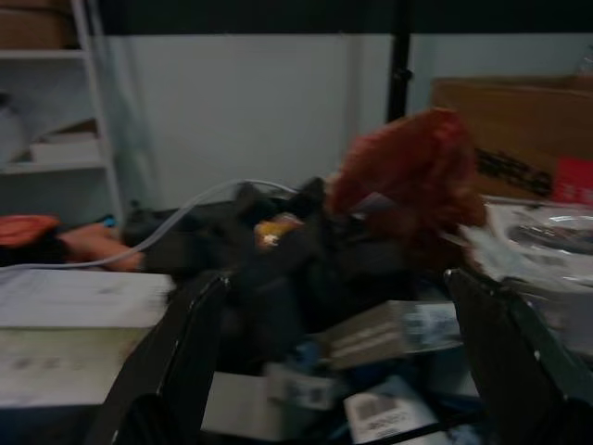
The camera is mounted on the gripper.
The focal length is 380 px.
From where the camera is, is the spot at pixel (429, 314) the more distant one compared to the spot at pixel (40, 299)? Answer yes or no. No
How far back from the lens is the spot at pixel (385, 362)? Around 20.4 centimeters
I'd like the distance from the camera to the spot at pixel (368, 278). Around 22.3 centimeters
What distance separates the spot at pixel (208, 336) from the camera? Around 8.8 centimeters
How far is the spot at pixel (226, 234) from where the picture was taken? Around 22.8 centimeters
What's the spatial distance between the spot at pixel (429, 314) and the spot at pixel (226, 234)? Around 12.2 centimeters
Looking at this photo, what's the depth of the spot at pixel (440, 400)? Around 20.5 centimeters
